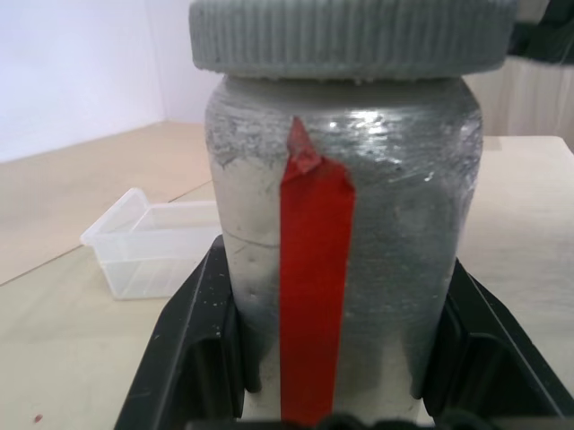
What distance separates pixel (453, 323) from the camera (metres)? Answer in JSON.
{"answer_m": 0.062}
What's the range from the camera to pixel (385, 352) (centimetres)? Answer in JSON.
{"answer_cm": 6.1}
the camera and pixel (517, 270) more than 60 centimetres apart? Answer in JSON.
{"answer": false}
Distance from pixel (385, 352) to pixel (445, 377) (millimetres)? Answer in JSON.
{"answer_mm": 14}
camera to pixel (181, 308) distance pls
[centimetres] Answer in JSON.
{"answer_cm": 6.4}
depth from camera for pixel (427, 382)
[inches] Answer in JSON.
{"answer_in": 2.8}
